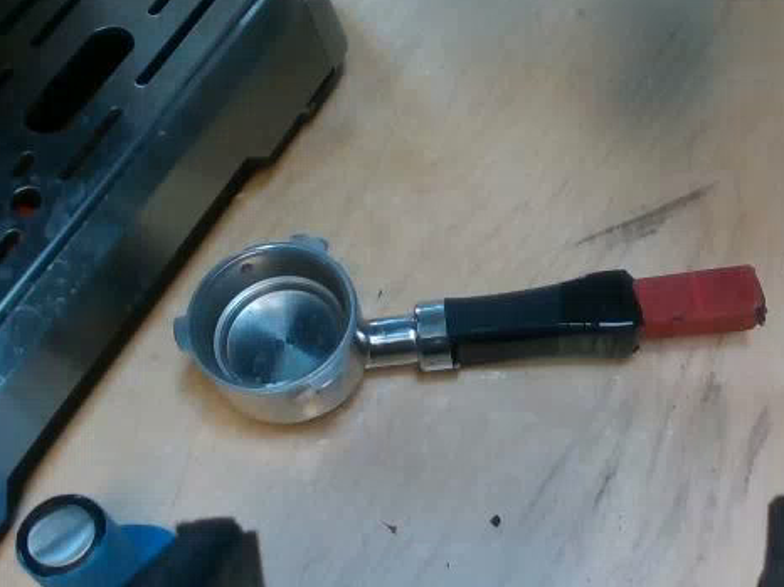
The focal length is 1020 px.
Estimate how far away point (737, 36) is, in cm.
47.4
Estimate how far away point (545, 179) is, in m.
0.43
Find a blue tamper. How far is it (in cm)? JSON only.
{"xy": [73, 549], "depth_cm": 28.0}
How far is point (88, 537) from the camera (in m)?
0.28
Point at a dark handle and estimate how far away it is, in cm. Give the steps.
Pixel: (589, 315)
Endpoints: (452, 341), (639, 310)
Apparent size = √((639 - 452)² + (341 - 310)²) = 190 px
True size ≈ 6.9 cm
Depth = focal length × true size / apparent size = 1020 × 6.9 / 190 = 37.0 cm
